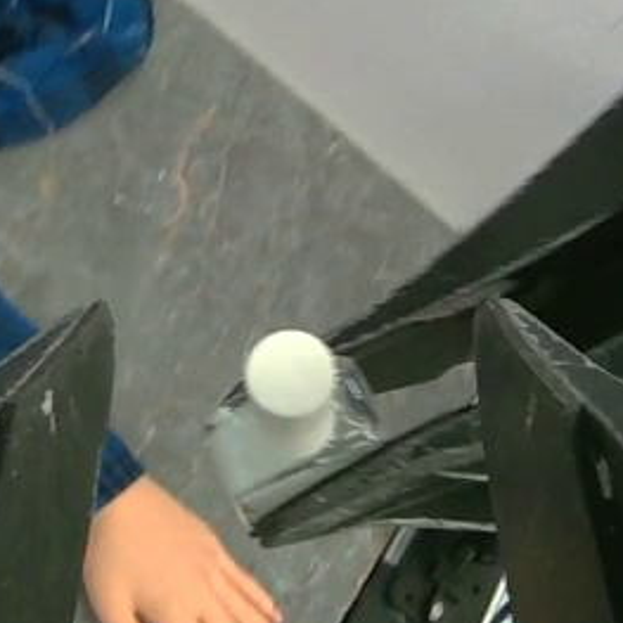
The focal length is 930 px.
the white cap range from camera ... 162 millimetres
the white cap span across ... 16 millimetres
